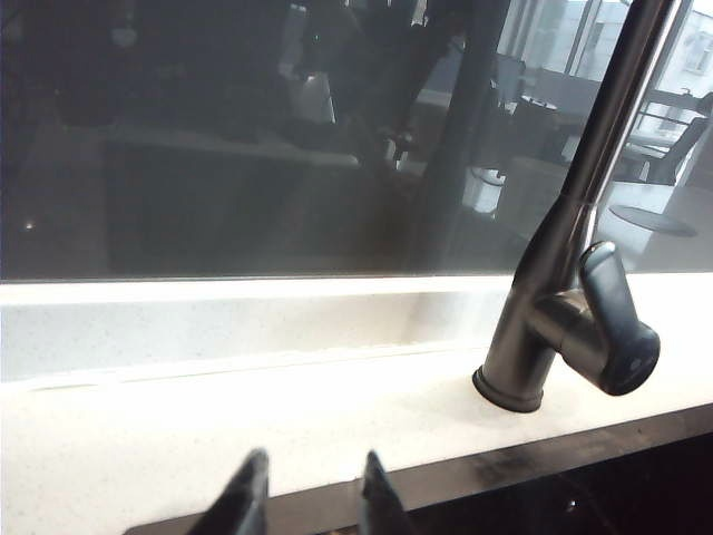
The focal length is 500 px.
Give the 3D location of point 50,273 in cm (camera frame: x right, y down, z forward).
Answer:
(-17.6, 0.3, 28.4)

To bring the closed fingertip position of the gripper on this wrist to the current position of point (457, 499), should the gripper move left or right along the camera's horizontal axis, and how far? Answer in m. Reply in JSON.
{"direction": "right", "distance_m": 0.055}

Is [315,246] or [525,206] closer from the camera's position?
[315,246]

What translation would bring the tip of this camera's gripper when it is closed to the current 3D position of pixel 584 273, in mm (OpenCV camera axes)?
(106, -36, 129)

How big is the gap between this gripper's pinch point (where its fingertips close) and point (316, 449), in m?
0.187

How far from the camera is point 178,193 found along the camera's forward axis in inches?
11.51

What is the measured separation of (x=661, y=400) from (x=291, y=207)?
12.41 inches

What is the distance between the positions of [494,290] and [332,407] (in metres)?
0.163

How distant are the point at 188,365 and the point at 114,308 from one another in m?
0.056

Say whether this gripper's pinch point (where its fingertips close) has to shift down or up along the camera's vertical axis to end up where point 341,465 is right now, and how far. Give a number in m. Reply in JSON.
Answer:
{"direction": "down", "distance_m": 0.064}

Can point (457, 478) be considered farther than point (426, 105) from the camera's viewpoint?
No

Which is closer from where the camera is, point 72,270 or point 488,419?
point 72,270

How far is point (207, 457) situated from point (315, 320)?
0.394 feet

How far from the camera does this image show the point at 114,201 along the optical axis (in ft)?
0.919

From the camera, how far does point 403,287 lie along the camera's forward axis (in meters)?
0.362

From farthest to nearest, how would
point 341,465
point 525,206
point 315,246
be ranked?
1. point 525,206
2. point 315,246
3. point 341,465

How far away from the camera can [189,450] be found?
0.253 metres

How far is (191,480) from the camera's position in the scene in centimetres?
23.6

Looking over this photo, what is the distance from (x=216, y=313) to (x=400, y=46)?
0.653ft

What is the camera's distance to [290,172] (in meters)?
0.312

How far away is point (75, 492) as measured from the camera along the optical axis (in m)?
0.218

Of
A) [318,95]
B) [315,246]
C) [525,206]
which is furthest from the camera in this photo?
[525,206]

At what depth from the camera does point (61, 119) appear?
0.830 ft

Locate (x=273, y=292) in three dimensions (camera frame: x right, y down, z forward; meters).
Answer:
(-0.061, 0.016, 0.331)

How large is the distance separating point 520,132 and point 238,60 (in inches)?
8.11

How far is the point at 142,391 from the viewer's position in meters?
0.285

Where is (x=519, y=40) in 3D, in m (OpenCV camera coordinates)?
(0.102, -0.151, 0.337)
